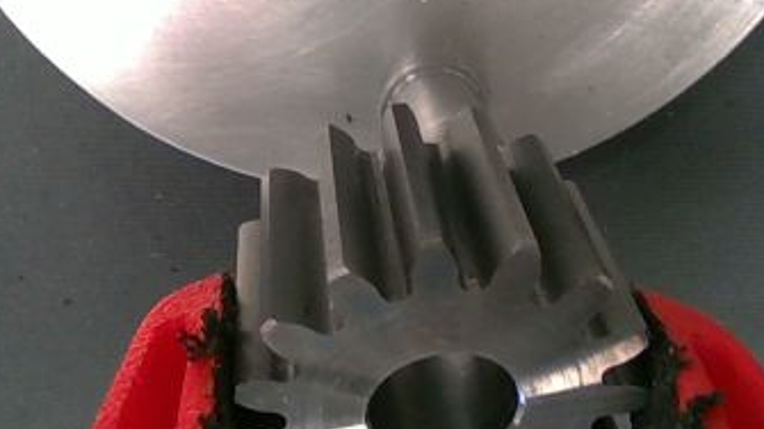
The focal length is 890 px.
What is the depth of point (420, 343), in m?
0.08
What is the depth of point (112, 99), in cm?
13.4
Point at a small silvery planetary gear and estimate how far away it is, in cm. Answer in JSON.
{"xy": [441, 320], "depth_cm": 8.0}
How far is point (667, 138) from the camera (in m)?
0.15
